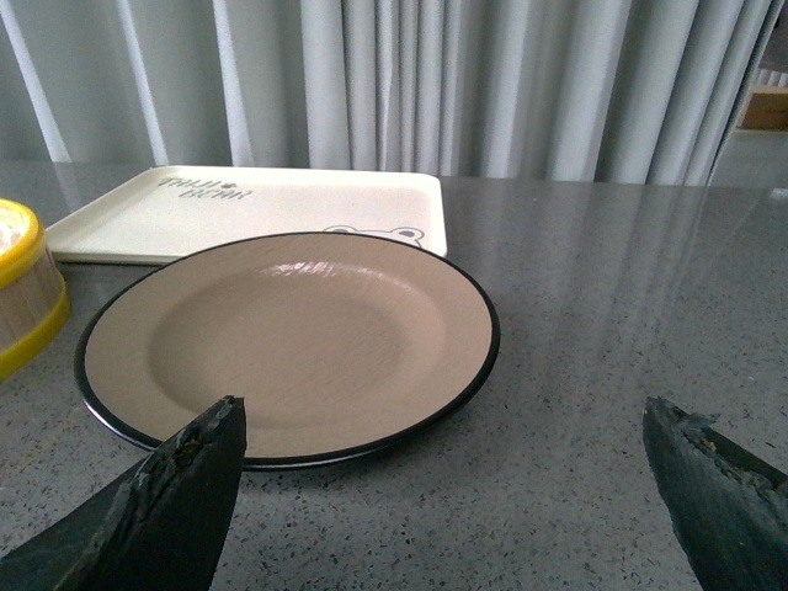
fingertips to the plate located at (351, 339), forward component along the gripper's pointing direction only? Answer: 17.6 centimeters.
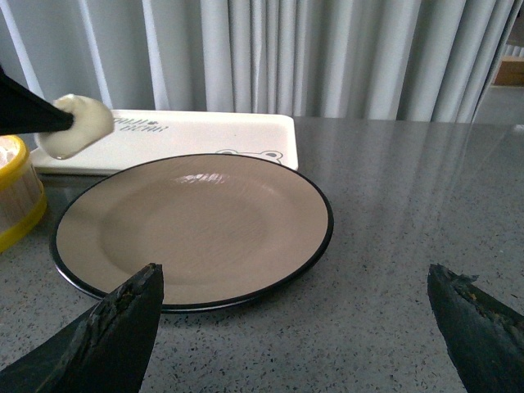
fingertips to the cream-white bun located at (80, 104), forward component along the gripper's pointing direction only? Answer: 15.9 centimeters.
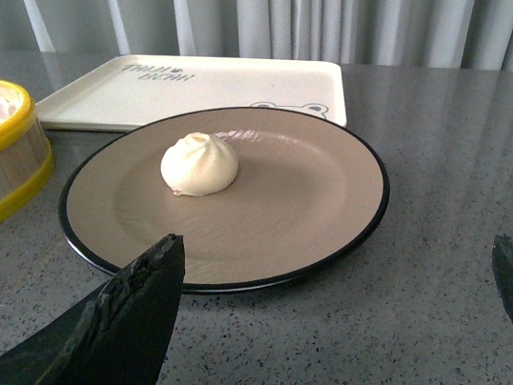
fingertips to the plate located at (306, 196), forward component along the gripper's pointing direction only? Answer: 16.4 centimeters.
